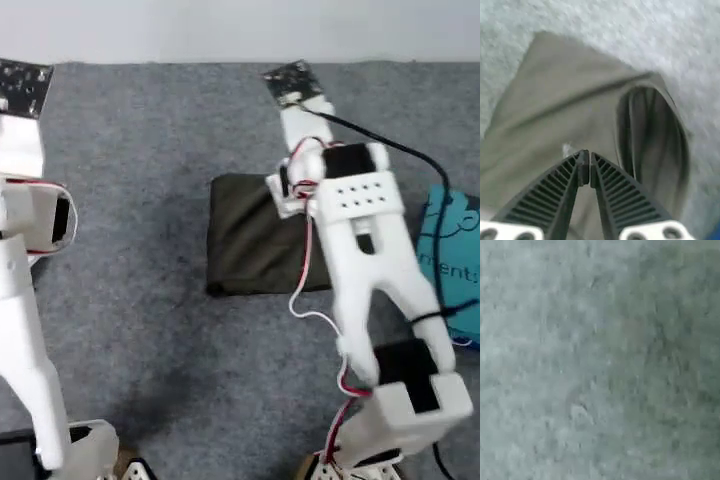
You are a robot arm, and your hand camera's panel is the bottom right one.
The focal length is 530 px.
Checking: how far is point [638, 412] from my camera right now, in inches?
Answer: Roughly 11.7 in from the viewpoint.
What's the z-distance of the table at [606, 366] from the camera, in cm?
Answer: 30.1 cm.
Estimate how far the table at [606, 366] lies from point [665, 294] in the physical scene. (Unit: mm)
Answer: Best guess: 51 mm.
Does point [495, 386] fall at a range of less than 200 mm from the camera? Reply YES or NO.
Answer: NO
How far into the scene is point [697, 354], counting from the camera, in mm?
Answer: Close to 304 mm.
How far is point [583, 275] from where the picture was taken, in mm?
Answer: 310 mm, roughly.
